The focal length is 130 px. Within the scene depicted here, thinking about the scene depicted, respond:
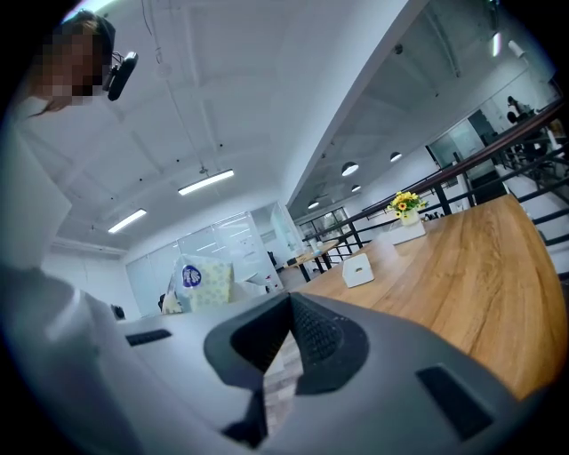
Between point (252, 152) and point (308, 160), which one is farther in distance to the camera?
point (252, 152)

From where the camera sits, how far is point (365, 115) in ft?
10.073

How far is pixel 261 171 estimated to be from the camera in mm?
3938

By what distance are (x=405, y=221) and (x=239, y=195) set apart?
12.538 ft

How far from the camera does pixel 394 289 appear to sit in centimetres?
35.0

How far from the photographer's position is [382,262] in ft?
1.877

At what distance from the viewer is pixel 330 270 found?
0.869 m

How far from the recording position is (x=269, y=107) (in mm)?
2246

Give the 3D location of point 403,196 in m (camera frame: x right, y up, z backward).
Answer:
(0.611, 0.160, -0.579)

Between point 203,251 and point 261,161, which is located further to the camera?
point 261,161

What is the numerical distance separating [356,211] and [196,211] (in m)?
6.299

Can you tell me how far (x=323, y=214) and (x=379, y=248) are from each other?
206.79 inches

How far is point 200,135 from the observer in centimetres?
217.9

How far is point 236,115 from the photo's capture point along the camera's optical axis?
2.148 meters

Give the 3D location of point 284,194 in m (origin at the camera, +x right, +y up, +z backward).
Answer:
(-0.092, 0.930, -3.758)

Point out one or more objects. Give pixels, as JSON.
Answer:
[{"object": "container", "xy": [358, 268]}]

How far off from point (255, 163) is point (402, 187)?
6.193m

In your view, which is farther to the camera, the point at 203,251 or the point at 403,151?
the point at 403,151
